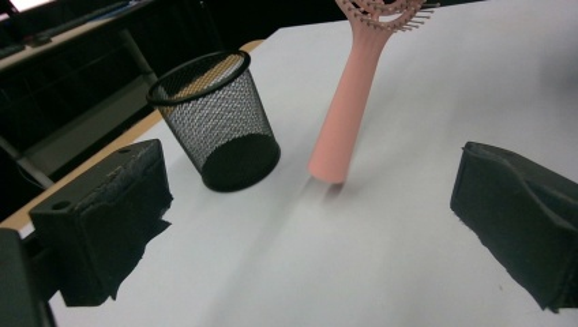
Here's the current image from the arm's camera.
If the fingers spread to 15 cm, is the cup narrow enough for them?
yes
Direction check: does moving the cup to the comb mean going left or right in the image?
right
To land on the comb, should the cup move up or down on screen?
down
